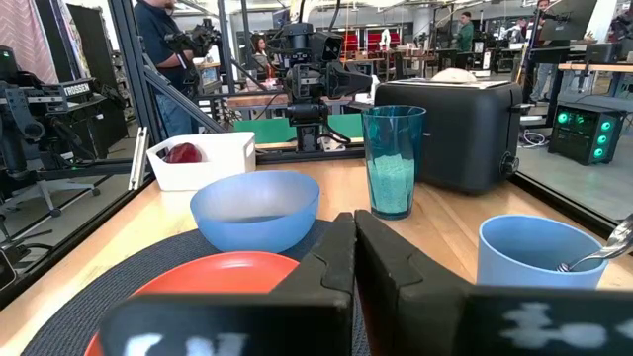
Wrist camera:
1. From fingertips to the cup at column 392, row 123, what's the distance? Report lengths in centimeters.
33.3 cm
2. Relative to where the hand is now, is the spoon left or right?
right
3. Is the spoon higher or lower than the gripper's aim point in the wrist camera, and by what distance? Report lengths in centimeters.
5.2 cm down
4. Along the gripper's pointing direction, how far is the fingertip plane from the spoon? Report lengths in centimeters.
7.8 cm
